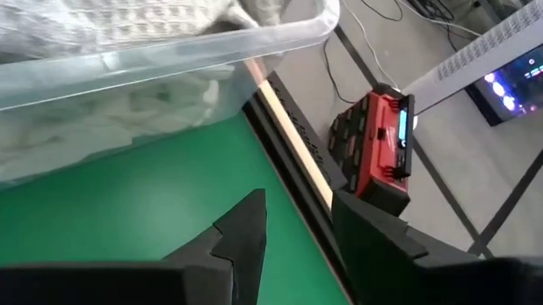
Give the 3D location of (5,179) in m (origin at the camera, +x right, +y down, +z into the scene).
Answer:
(-0.171, 0.017, 0.184)

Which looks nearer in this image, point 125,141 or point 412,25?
point 125,141

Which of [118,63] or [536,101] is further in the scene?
[536,101]

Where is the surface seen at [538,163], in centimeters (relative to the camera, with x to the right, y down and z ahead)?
(200.8, 7.9, 211.4)

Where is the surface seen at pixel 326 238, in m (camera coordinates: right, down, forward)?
(0.051, 0.080, 0.267)

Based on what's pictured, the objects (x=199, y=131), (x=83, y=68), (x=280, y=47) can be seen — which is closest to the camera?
(x=83, y=68)

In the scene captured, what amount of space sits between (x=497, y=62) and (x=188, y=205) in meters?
1.503

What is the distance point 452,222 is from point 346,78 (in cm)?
97.5

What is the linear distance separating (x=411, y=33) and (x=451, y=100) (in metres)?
0.551

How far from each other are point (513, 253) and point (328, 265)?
2.002 metres

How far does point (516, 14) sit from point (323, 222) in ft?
4.599

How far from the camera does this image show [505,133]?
2.079 meters

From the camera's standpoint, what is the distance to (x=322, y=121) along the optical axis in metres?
1.421

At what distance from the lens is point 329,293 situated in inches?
10.51

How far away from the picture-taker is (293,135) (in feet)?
0.943

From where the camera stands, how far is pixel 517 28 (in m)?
1.113

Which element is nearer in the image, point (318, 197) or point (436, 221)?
point (318, 197)

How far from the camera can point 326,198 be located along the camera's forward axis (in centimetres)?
27.4

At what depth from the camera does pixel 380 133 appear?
1.038m

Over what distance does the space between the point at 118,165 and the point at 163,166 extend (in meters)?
0.034

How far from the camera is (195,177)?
9.81 inches

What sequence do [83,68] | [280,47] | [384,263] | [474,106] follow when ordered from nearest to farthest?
[384,263] < [83,68] < [280,47] < [474,106]

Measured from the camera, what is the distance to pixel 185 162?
0.821 feet
